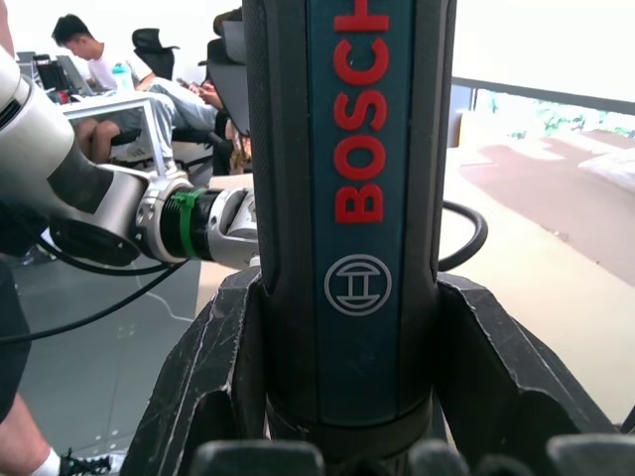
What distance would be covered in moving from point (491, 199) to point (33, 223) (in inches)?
20.45

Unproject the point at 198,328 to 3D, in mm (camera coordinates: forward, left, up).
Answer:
(64, 20, -16)

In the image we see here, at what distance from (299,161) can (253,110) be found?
1.3 centimetres

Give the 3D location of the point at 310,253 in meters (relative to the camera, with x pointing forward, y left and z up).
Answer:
(0.066, 0.001, -0.003)

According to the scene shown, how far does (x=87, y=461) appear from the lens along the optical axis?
90.6 cm

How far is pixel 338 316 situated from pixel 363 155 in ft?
0.093

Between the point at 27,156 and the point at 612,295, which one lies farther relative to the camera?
the point at 612,295

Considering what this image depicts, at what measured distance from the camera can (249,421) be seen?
6.4 cm

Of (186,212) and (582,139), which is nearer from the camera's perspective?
(186,212)

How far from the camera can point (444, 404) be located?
0.260 ft

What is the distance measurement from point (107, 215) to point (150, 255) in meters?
0.042

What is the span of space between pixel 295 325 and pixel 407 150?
37mm

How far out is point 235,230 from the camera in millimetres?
270

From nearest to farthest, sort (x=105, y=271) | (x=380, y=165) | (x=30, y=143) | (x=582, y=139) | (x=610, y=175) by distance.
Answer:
(x=380, y=165), (x=30, y=143), (x=105, y=271), (x=610, y=175), (x=582, y=139)

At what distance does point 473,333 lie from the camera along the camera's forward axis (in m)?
0.066

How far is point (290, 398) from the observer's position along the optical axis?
3.13 inches

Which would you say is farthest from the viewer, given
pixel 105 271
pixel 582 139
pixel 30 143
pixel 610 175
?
pixel 582 139

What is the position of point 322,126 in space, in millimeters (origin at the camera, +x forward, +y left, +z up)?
(60, -1, 17)

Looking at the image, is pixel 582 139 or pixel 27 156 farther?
pixel 582 139

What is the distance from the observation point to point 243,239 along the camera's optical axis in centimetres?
26.8

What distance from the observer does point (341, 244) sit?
0.211 ft

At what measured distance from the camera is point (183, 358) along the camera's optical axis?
6.1cm
